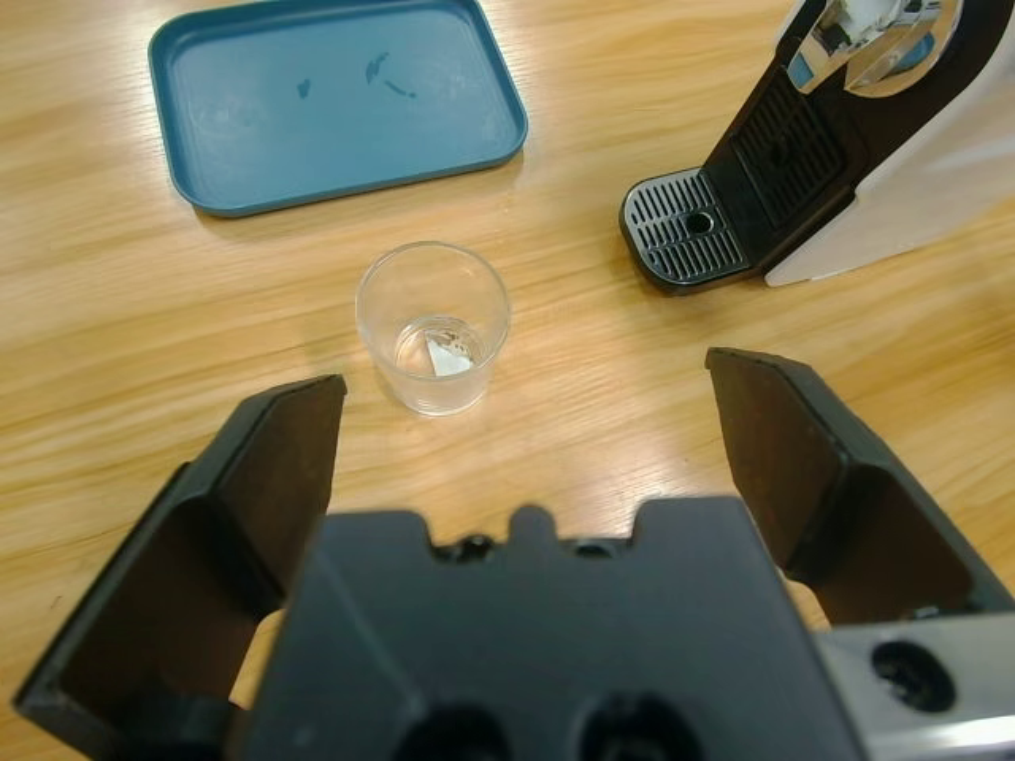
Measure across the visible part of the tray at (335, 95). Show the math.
Actual size ≈ 24.3 cm
Opposite edges: (161, 125), (503, 59)
Size in pixels = √((503 - 161)² + (125 - 59)²) = 348 px
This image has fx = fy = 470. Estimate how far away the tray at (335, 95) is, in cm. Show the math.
Distance from the camera = focal length × actual size / size in pixels = 470 × 24.3 / 348 = 32.8 cm
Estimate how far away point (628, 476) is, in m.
0.301
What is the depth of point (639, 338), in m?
0.326
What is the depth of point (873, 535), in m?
0.073
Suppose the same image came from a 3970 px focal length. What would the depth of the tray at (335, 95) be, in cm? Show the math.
Distance from the camera = focal length × actual size / size in pixels = 3970 × 24.3 / 348 = 277.2 cm
